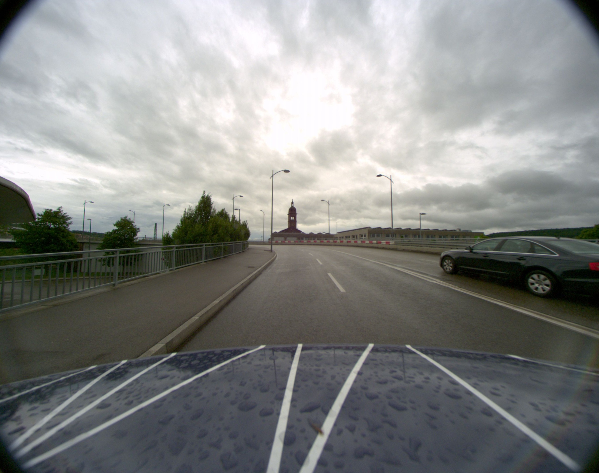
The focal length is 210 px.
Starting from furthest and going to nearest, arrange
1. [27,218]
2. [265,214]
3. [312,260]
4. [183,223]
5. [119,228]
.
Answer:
[265,214] → [119,228] → [27,218] → [312,260] → [183,223]

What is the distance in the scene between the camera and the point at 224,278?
7.82 meters

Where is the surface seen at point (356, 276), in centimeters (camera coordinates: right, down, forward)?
(227, 153, 865)

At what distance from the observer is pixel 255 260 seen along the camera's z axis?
13.9m

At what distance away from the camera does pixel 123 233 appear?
126 feet

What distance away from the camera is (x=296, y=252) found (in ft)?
75.7

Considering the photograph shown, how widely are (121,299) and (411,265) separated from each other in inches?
463

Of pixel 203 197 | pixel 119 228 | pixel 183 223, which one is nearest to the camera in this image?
pixel 183 223

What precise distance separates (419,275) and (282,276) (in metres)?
5.48

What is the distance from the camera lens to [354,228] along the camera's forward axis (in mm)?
71947

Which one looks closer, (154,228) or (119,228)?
(119,228)

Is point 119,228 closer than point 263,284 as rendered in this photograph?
No

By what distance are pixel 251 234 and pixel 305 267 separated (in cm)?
1540

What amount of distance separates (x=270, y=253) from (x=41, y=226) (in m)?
44.1

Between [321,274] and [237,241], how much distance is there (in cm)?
1060

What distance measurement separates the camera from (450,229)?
73157 mm

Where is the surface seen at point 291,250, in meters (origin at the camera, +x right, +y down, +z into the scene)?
(-1.05, 1.45, 25.16)

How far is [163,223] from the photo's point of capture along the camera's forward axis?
44.5 m

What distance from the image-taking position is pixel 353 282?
752 cm

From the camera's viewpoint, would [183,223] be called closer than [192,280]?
No

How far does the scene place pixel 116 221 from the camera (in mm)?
39419

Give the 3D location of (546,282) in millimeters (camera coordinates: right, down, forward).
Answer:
(5585, 992, 4770)

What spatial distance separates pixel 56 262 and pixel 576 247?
1075 cm
